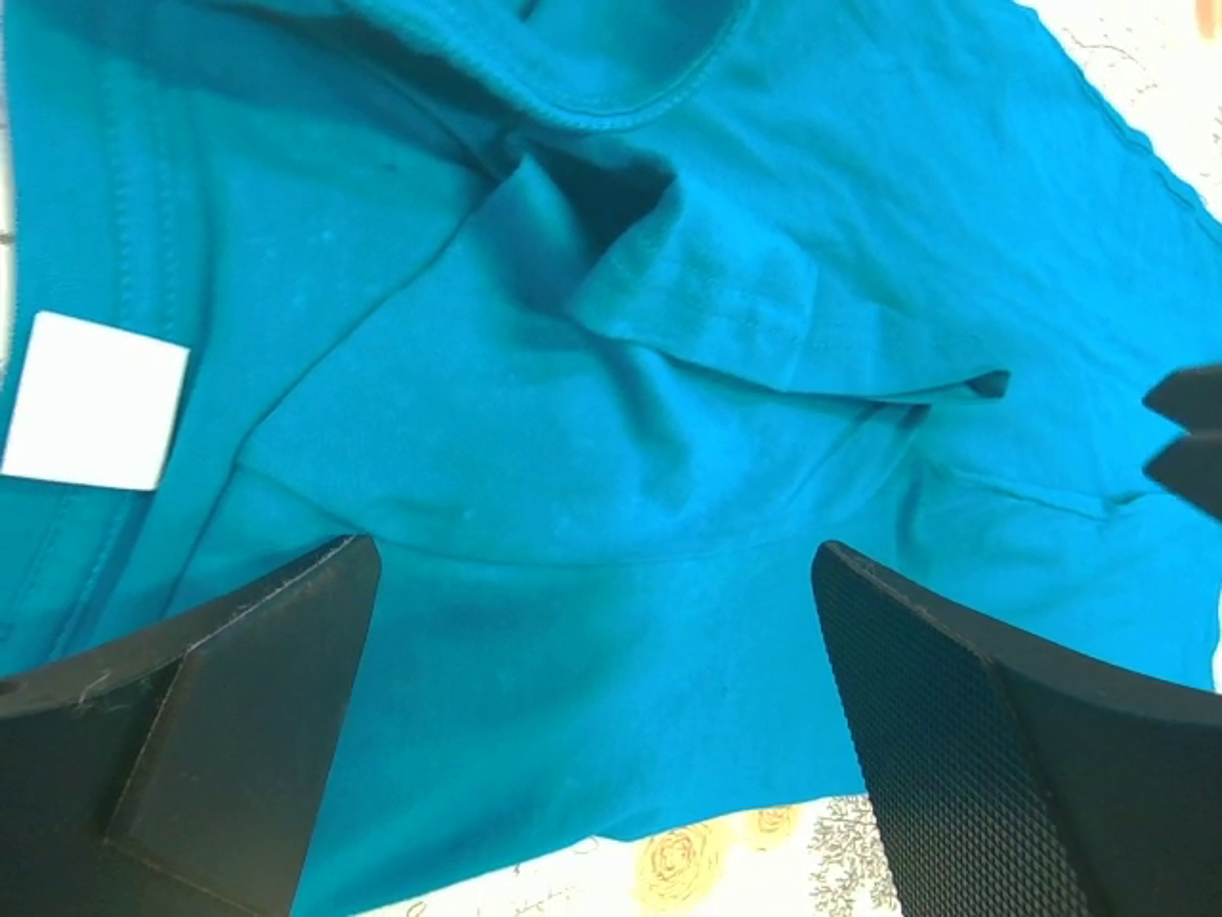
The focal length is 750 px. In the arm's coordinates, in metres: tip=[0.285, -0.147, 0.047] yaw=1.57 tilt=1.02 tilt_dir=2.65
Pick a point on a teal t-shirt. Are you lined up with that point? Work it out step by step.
Teal t-shirt: at (604, 304)
Going straight down, the gripper lands at: (519, 541)
Gap right in the picture: about 0.017 m
Gap up in the picture: about 0.054 m
Picture right, in the arm's axes = (cos(yaw), sin(yaw)) = (cos(1.57), sin(1.57)) = (0.001, 1.000)
Picture up, in the arm's axes = (-sin(yaw), cos(yaw)) = (-1.000, 0.001)
Move = gap right * picture right + gap up * picture up = 0.017 * (0.001, 1.000) + 0.054 * (-1.000, 0.001) = (-0.054, 0.017) m
New position = tip + move = (0.285, -0.147) + (-0.054, 0.017) = (0.231, -0.130) m
Length of the move = sqrt((-0.054)^2 + 0.017^2) = 0.057 m
Lined up (within 0.02 m)? 0.057 >= 0.02, so no
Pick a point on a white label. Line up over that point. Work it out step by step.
White label: at (100, 386)
Going straight down, the gripper lands at: (519, 541)
Gap right in the picture: about -0.080 m
Gap up in the picture: about 0.031 m
Picture right, in the arm's axes = (cos(yaw), sin(yaw)) = (cos(1.57), sin(1.57)) = (0.001, 1.000)
Picture up, in the arm's axes = (-sin(yaw), cos(yaw)) = (-1.000, 0.001)
Move = gap right * picture right + gap up * picture up = -0.080 * (0.001, 1.000) + 0.031 * (-1.000, 0.001) = (-0.031, -0.080) m
New position = tip + move = (0.285, -0.147) + (-0.031, -0.080) = (0.254, -0.227) m
Length of the move = sqrt((-0.031)^2 + (-0.080)^2) = 0.086 m
Lined up before the move (within 0.02 m)? 0.086 >= 0.02, so no
